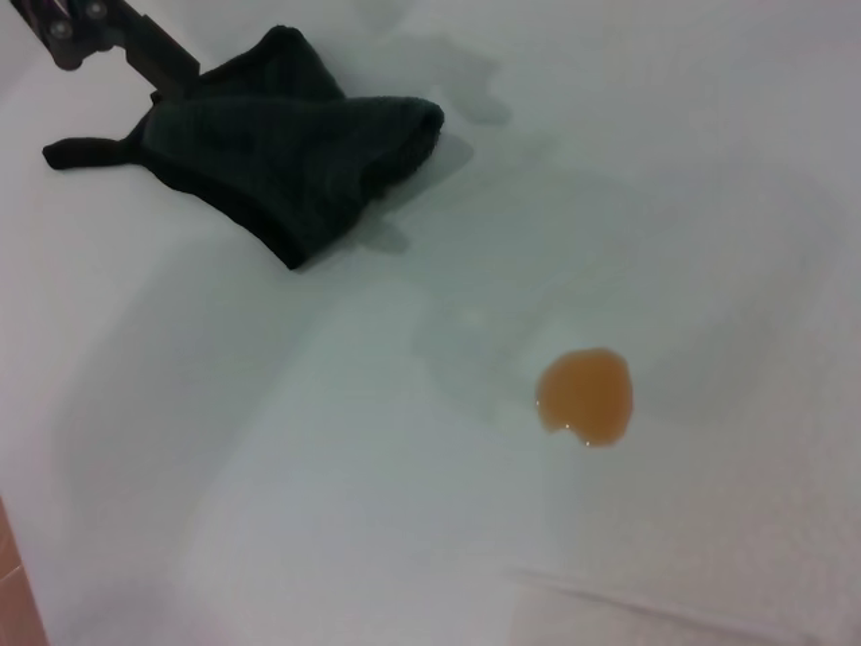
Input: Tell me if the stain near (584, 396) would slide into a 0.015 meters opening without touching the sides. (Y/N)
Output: N
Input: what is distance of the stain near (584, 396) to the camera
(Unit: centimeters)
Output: About 26.7 centimeters from the camera.
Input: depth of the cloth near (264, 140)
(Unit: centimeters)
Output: It's roughly 31.7 centimeters from the lens.
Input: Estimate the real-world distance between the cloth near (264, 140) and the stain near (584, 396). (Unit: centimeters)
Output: 15.7 centimeters
